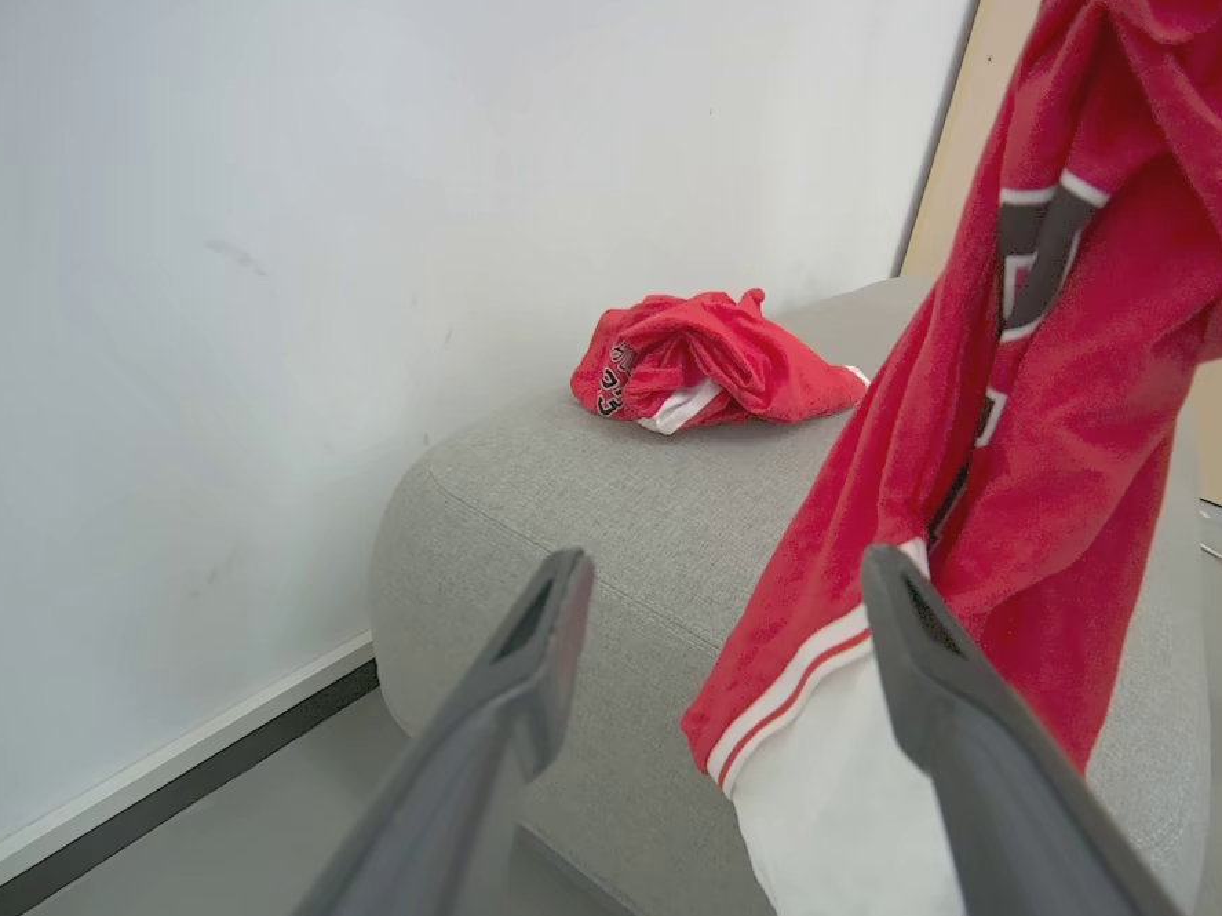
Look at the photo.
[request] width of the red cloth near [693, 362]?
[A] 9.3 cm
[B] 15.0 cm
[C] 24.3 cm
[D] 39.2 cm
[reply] [A] 9.3 cm
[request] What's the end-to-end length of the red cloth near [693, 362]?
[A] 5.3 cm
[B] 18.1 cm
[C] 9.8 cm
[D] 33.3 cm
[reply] [B] 18.1 cm
